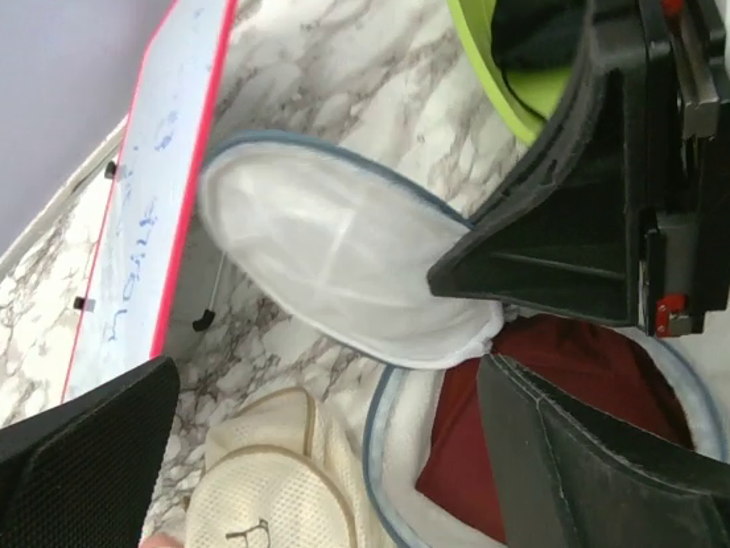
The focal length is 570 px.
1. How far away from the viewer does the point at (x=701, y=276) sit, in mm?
roughly 164 millimeters
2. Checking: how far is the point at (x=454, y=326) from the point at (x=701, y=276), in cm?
roughly 11.7 centimeters
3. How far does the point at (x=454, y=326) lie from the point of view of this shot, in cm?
roughly 26.4 centimeters
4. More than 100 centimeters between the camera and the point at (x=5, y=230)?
no
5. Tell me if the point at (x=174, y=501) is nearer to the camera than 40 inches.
yes
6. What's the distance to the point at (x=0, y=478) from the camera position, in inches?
roughly 2.8 inches
